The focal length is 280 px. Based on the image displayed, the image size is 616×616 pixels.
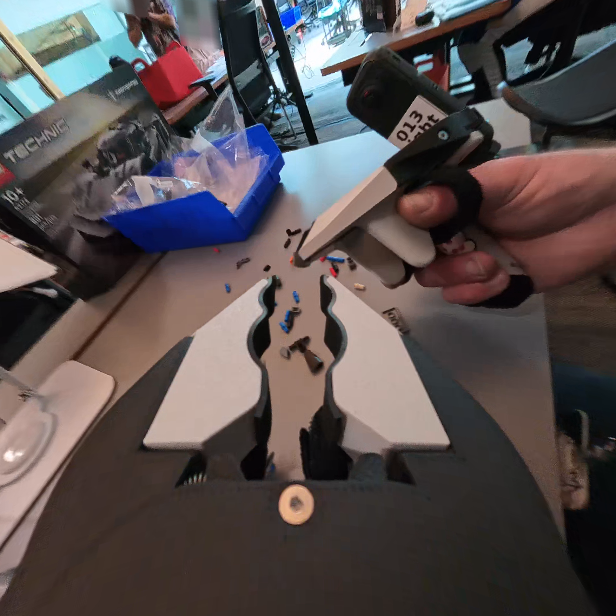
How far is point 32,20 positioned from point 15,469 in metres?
7.63

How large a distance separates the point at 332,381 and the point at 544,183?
173mm

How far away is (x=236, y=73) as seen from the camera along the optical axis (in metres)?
1.95

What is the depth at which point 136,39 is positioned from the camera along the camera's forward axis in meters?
2.19

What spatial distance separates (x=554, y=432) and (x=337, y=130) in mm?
3014

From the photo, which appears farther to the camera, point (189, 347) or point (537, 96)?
point (537, 96)

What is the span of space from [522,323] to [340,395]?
9.05 inches

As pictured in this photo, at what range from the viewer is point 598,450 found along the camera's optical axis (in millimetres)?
186

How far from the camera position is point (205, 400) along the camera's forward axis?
71 millimetres

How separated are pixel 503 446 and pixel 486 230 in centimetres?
16.7

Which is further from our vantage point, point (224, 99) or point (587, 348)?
point (587, 348)

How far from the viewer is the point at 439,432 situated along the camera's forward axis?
2.58 inches

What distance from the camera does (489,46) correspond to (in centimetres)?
138.7

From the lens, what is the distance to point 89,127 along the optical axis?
1.646 ft

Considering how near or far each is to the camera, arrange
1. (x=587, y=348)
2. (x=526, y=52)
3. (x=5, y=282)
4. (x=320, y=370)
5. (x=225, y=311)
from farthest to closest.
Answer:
(x=526, y=52), (x=587, y=348), (x=5, y=282), (x=320, y=370), (x=225, y=311)

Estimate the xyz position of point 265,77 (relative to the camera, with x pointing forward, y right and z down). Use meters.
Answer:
(2.245, -0.339, -1.830)

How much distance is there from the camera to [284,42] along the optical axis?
1222 millimetres

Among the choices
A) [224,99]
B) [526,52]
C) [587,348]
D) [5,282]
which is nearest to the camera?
[5,282]

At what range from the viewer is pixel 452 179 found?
15.2 cm

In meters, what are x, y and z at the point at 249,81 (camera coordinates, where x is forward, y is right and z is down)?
(2.058, -0.434, -1.650)

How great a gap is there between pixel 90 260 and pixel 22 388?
0.791ft

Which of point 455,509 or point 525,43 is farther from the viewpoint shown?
point 525,43

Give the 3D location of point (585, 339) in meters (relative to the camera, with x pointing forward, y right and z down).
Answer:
(0.867, 0.822, 0.095)
